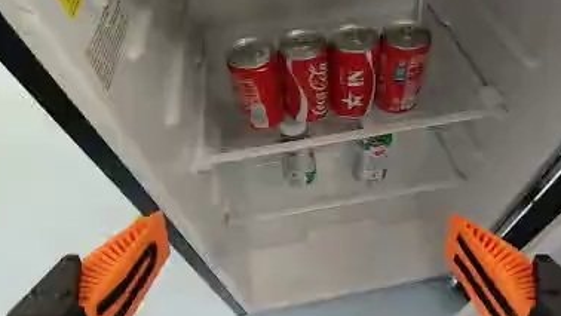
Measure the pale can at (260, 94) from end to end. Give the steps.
True span ≈ 11.0 cm
Opposite edges: (246, 37), (269, 127)
Span in pixels = √((269 − 246)² + (127 − 37)²) = 93 px
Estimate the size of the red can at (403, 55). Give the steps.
True span ≈ 10.5 cm
Opposite edges: (397, 111), (408, 23)
Span in pixels = √((408 − 397)² + (111 − 23)²) = 89 px
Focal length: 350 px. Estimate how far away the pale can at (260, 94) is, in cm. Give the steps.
Depth = focal length × true span / span in pixels = 350 × 11.0 / 93 = 41.4 cm
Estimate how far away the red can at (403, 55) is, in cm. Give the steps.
Depth = focal length × true span / span in pixels = 350 × 10.5 / 89 = 41.3 cm
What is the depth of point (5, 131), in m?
1.023
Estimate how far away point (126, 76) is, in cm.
28.1
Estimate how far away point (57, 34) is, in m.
0.201
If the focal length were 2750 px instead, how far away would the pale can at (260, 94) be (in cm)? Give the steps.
Depth = focal length × true span / span in pixels = 2750 × 11.0 / 93 = 325.3 cm
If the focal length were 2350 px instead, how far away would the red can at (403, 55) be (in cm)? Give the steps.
Depth = focal length × true span / span in pixels = 2350 × 10.5 / 89 = 277.2 cm
